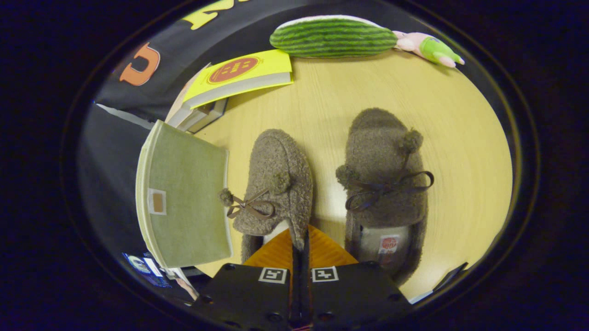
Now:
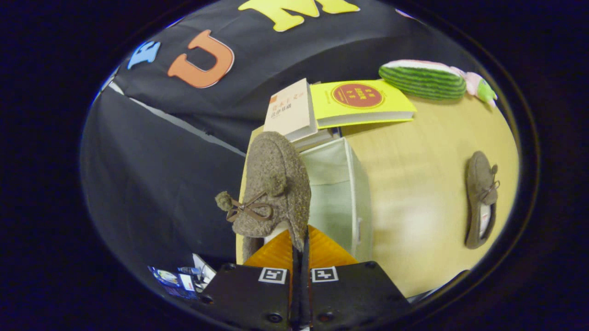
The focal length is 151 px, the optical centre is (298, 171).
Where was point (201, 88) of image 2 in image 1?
[139, 85]
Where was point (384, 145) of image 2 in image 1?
[249, 116]
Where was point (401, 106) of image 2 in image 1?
[267, 71]
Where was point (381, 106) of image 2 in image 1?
[243, 75]
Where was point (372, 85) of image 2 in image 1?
[258, 56]
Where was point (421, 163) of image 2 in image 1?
hidden
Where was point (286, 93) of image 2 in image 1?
[191, 78]
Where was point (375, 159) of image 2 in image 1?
[236, 133]
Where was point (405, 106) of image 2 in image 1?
[276, 69]
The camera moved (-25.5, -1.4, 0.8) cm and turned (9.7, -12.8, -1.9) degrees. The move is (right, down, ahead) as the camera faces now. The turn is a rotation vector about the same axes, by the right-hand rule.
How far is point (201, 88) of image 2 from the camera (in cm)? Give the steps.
Match in image 1: (139, 85)
Lens distortion: too large to triangulate
Depth ≈ 50.5 cm
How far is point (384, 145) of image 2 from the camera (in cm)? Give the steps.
Match in image 1: (249, 116)
Lens distortion: too large to triangulate
Depth ≈ 33.7 cm
